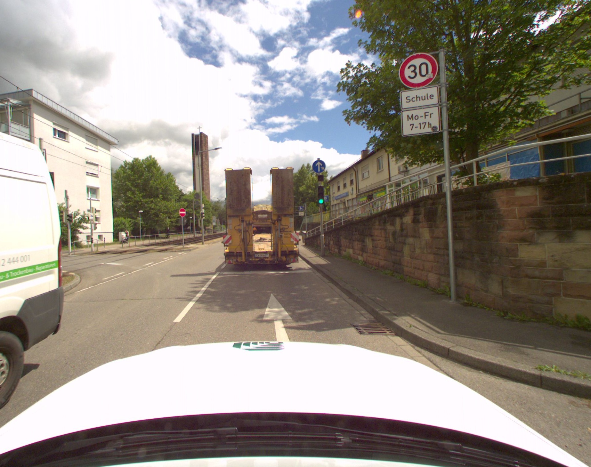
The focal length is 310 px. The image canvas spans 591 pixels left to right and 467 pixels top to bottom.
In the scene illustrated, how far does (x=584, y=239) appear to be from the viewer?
14.0ft

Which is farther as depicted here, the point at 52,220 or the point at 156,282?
the point at 156,282

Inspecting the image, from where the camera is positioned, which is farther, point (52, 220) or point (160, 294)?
point (160, 294)

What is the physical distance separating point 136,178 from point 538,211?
48940 millimetres

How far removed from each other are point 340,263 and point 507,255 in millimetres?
6256

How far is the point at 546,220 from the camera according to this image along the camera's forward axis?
444cm

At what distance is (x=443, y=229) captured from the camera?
19.7 ft

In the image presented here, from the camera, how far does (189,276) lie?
30.7 feet

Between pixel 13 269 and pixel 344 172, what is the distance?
3923 cm

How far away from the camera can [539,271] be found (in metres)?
4.51

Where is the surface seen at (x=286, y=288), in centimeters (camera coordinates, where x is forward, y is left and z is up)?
(766, 26, -132)

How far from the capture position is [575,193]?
428 centimetres

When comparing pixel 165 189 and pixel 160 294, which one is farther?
pixel 165 189

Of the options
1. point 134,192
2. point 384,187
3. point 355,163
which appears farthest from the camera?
point 134,192

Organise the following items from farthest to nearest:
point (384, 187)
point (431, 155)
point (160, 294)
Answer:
point (384, 187) > point (431, 155) > point (160, 294)

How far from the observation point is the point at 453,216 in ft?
19.0

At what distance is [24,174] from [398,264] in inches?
293

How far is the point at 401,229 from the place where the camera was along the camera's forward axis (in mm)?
7667

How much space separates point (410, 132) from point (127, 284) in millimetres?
7693

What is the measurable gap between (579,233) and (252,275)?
7357mm

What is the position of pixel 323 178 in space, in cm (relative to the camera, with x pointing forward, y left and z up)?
(7014, -565, 1209)

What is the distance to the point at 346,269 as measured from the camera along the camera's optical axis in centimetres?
953

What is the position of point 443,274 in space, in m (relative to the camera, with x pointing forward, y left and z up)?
(6.15, -2.65, -0.73)
